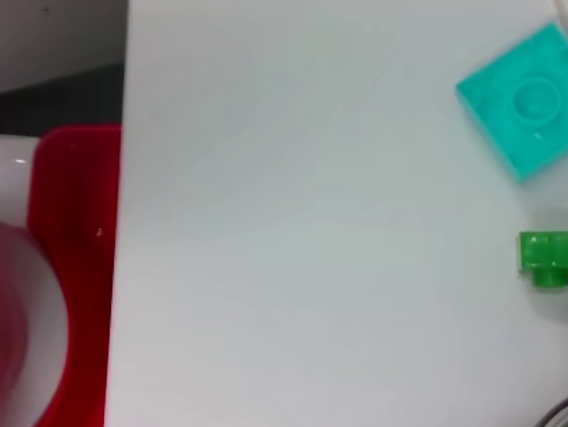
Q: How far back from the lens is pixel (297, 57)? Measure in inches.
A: 10.0 inches, roughly.
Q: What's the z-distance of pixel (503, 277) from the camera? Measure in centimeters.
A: Maybe 22.9 centimeters.
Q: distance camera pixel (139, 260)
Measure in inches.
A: Looks like 9.9 inches.
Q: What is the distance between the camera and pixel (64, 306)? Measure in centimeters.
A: Its depth is about 73.8 centimeters.
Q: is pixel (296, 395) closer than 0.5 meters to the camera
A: yes
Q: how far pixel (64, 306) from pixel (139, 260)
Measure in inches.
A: The distance is about 20.2 inches.
